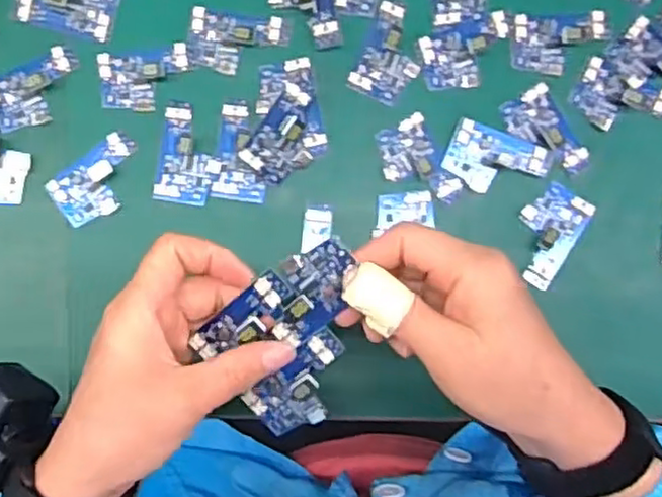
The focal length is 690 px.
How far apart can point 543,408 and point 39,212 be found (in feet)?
0.987

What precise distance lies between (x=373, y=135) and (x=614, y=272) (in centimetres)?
17.0

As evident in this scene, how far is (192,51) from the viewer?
0.422 meters

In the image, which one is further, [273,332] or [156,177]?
[156,177]

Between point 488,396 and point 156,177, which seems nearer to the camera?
point 488,396

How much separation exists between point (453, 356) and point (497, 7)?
238 mm

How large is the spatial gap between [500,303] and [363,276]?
2.35 inches

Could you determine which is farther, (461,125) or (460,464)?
(460,464)

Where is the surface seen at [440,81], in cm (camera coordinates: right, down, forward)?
(6.4, -9.7, 43.3)

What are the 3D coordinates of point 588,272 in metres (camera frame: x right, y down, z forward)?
(0.157, 0.016, 0.436)

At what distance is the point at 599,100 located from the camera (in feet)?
1.443

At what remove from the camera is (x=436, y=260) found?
31.4 cm

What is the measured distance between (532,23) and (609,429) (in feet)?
0.814

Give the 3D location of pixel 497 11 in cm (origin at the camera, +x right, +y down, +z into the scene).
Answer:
(9.7, -13.7, 43.6)

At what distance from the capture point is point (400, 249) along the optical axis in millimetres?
321

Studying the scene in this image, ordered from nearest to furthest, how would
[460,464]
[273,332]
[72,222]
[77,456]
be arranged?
[77,456]
[273,332]
[72,222]
[460,464]

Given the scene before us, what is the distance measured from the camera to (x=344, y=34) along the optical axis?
0.430 metres

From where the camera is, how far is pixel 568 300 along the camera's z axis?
432 millimetres

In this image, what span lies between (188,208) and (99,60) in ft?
0.330

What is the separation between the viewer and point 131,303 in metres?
0.301

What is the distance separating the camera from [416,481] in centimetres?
42.8

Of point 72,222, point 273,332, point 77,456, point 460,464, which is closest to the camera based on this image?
point 77,456

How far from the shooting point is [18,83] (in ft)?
1.349
